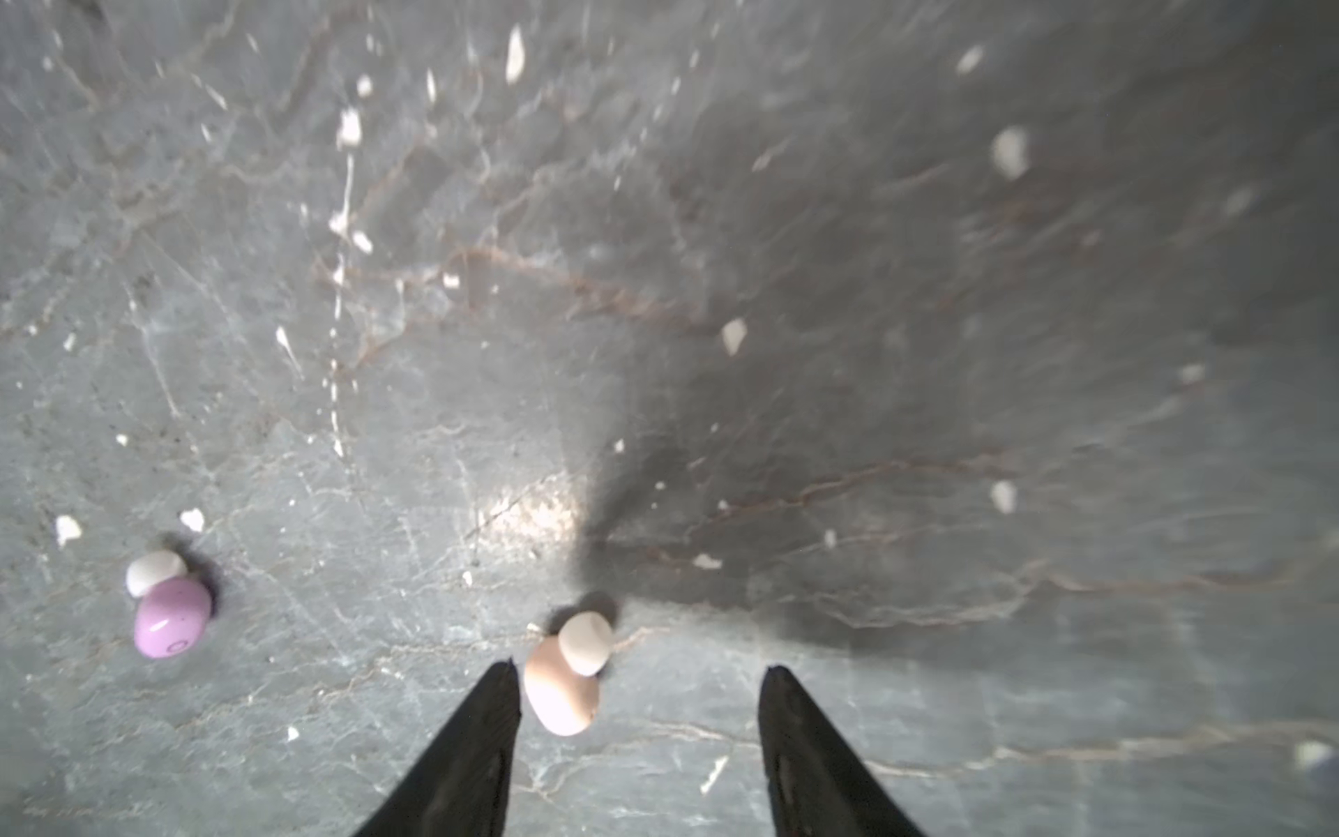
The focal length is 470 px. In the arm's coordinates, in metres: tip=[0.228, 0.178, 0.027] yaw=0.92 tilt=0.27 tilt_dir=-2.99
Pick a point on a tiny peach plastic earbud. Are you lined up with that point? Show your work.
Tiny peach plastic earbud: pixel (558, 695)
Going straight down, the gripper lands at: (663, 625)
Error right in the picture ≈ -0.023 m
Error up in the picture ≈ -0.013 m
Picture right, in the arm's axes = (cos(yaw), sin(yaw)) = (cos(0.92), sin(0.92)) = (0.606, 0.796)
Picture up, in the arm's axes = (-sin(yaw), cos(yaw)) = (-0.796, 0.606)
Move = error right × picture right + error up × picture up = -0.023 × (0.606, 0.796) + (-0.013) × (-0.796, 0.606) = (-0.004, -0.026) m
New position = tip + move = (0.228, 0.178) + (-0.004, -0.026) = (0.224, 0.152) m
Length of the move = √((-0.004)² + (-0.026)²) = 0.026 m
Lined up (within 0.02 m)? 0.026 ≥ 0.02, so no
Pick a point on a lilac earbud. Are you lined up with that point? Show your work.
Lilac earbud: pixel (171, 616)
Going straight down, the gripper lands at: (663, 625)
Error right in the picture ≈ -0.134 m
Error up in the picture ≈ -0.010 m
Picture right, in the arm's axes = (cos(yaw), sin(yaw)) = (cos(0.92), sin(0.92)) = (0.606, 0.796)
Picture up, in the arm's axes = (-sin(yaw), cos(yaw)) = (-0.796, 0.606)
Move = error right × picture right + error up × picture up = -0.134 × (0.606, 0.796) + (-0.010) × (-0.796, 0.606) = (-0.073, -0.113) m
New position = tip + move = (0.228, 0.178) + (-0.073, -0.113) = (0.155, 0.065) m
Length of the move = √((-0.073)² + (-0.113)²) = 0.135 m
Lined up (within 0.02 m)? 0.135 ≥ 0.02, so no
